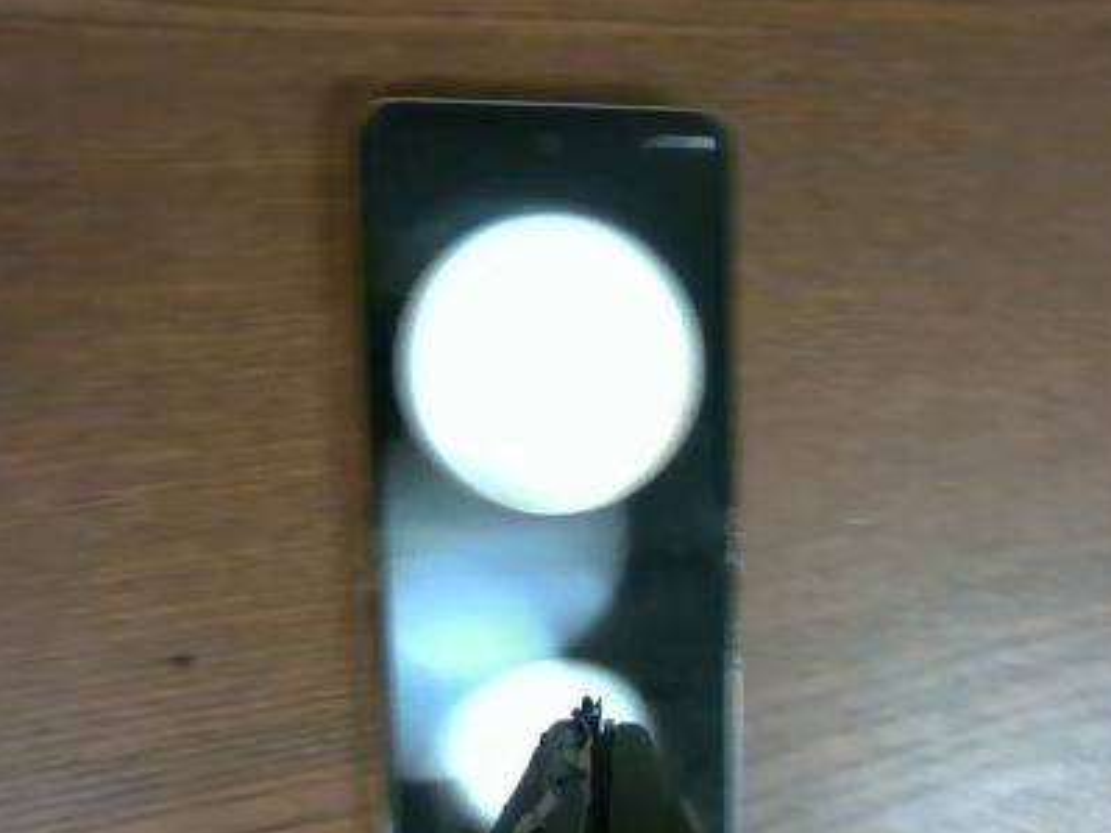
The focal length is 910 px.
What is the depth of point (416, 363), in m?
0.168
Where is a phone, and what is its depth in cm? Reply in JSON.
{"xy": [547, 207], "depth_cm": 17.1}
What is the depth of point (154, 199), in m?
0.160
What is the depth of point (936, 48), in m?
0.192
